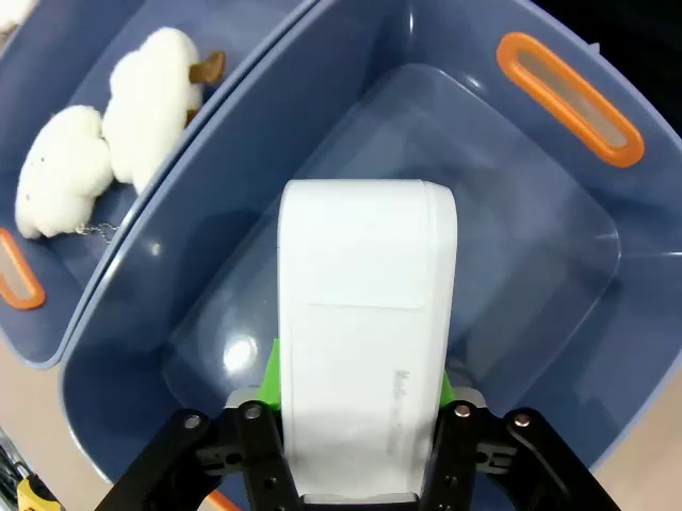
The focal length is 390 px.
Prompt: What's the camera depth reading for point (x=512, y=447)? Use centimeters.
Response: 8.9

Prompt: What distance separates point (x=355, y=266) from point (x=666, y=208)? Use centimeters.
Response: 15.5

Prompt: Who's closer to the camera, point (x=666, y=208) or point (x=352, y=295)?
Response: point (x=352, y=295)

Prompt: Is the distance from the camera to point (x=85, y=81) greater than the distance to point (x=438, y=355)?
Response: yes

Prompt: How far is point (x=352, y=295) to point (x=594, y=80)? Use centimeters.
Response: 13.5

